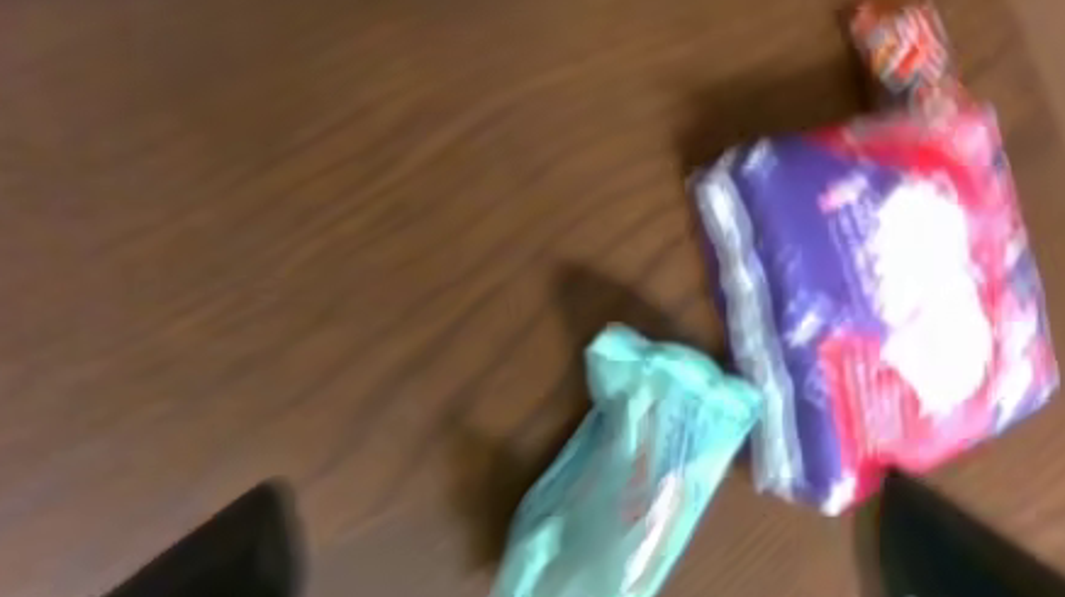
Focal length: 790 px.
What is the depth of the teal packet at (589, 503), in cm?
27.5
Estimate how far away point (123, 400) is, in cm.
23.6
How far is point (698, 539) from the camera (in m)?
0.310
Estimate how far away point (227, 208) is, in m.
0.254
